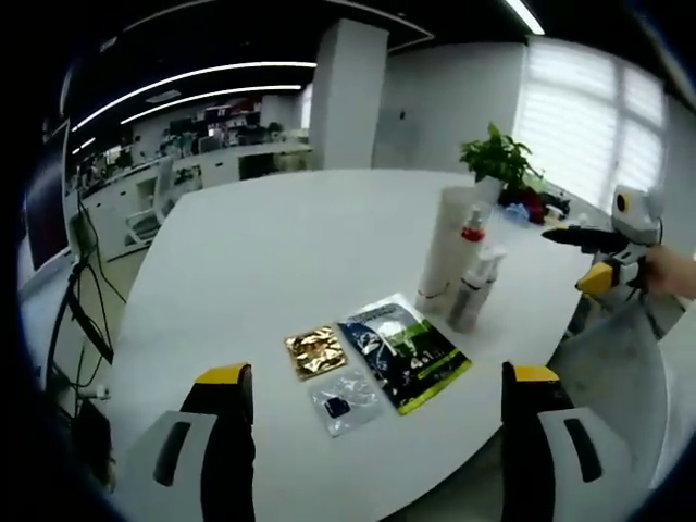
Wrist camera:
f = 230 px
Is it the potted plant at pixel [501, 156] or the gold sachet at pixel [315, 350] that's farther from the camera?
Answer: potted plant
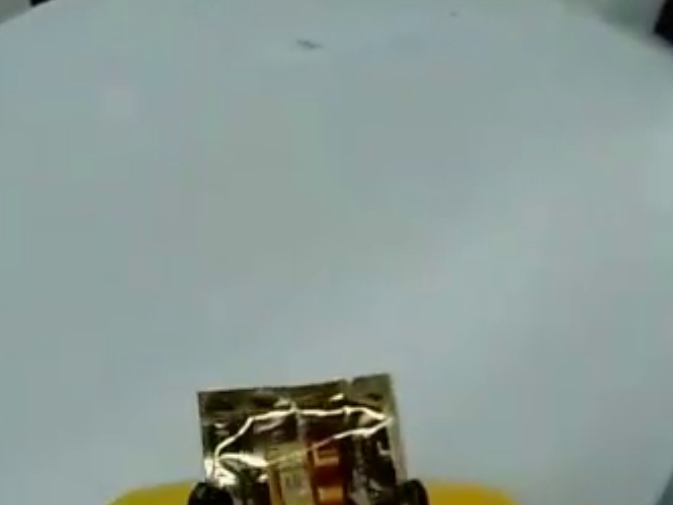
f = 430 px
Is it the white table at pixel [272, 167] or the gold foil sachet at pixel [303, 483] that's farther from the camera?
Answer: white table
